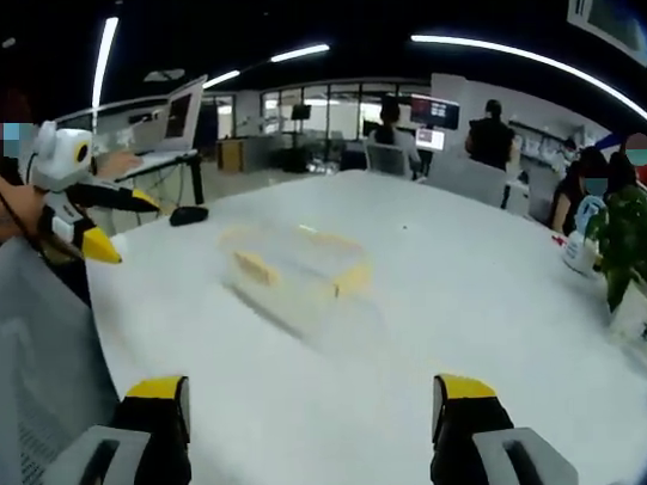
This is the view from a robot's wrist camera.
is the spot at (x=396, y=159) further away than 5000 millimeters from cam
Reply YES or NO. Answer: NO.
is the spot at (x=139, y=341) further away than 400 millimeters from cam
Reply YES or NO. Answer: NO.
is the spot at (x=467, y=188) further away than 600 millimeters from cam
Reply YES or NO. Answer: YES.
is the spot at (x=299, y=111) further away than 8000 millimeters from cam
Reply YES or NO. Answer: NO.
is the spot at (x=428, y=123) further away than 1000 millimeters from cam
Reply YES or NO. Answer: YES.
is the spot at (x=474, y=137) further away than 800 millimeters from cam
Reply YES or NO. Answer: YES.
